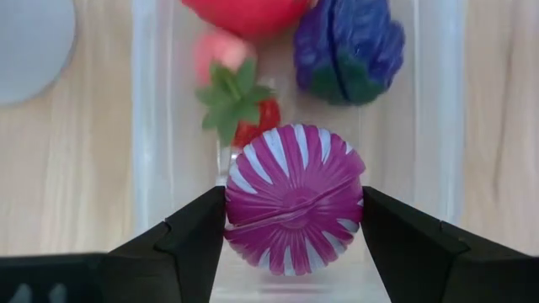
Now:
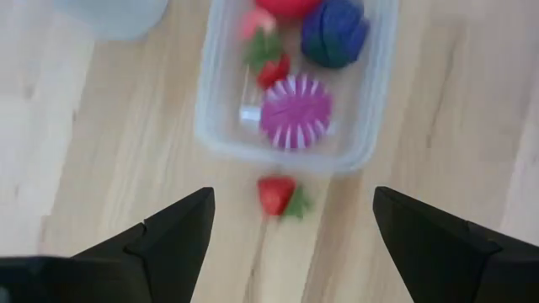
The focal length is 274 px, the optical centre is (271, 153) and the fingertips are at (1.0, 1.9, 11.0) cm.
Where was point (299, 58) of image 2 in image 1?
[292, 90]
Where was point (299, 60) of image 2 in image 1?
[292, 92]
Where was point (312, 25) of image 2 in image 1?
[314, 47]
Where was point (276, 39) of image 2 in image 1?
[252, 75]
